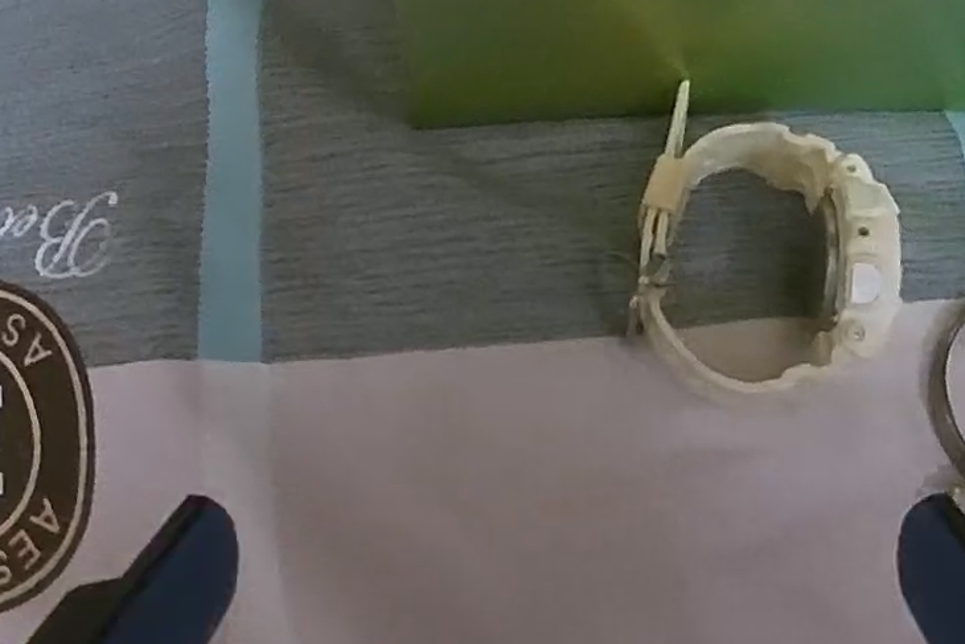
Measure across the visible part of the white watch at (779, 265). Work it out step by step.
Physical size ≈ 5.9 cm
Edge pixels: (640, 217), (898, 306)
Apparent size = √((898 - 640)² + (306 - 217)²) = 273 px
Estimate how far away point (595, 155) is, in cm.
20.1
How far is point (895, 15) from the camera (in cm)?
17.1
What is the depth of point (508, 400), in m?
0.18
